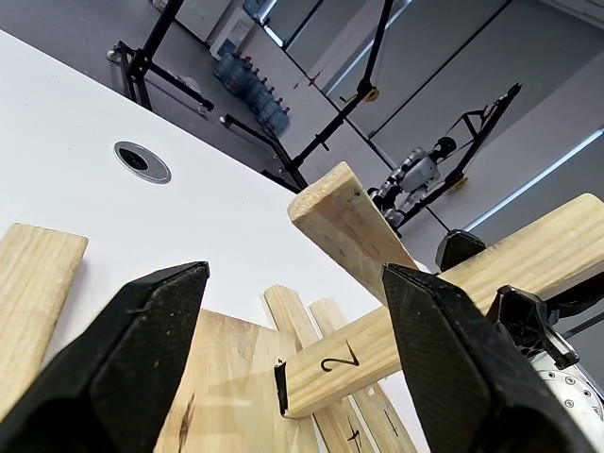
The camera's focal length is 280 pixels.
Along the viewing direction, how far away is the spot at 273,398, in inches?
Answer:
7.8 in
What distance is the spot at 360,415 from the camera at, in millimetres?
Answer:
274 mm
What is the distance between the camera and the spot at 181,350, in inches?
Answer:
3.2 in
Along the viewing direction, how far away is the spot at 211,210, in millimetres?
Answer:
343 mm
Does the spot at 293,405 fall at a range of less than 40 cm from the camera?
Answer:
yep
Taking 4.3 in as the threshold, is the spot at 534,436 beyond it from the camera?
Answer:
nope
